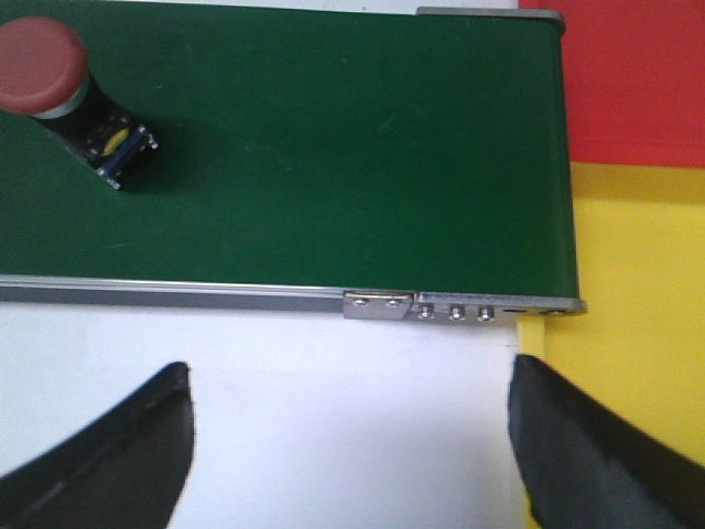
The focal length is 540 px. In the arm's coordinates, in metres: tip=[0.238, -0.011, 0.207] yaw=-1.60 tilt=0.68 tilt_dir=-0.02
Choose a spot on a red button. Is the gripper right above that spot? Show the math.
Red button: pixel (42, 52)
Going straight down, the gripper lands at: (366, 419)
Gap right in the image ≈ -0.108 m
Gap up in the image ≈ 0.120 m
Image right, in the arm's axes = (cos(yaw), sin(yaw)) = (cos(-1.60), sin(-1.60)) = (-0.029, -1.000)
Image up, in the arm's axes = (-sin(yaw), cos(yaw)) = (1.000, -0.029)
Move = gap right · image right + gap up · image up = -0.108 · (-0.029, -1.000) + 0.120 · (1.000, -0.029) = (0.123, 0.105) m
Target = tip + move = (0.238, -0.011) + (0.123, 0.105) = (0.361, 0.094) m
Length of the move = √(0.123² + 0.105²) = 0.162 m
Lined up (within 0.02 m)? 0.162 ≥ 0.02, so no
